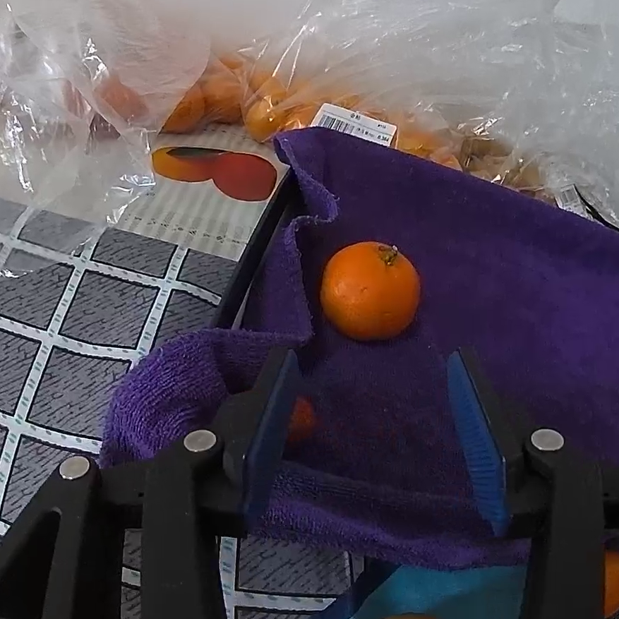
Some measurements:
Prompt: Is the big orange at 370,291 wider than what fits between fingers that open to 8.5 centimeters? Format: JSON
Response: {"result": false}

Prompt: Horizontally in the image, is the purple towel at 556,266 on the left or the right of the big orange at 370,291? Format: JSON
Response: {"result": "right"}

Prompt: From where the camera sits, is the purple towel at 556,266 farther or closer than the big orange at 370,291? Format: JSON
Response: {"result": "farther"}

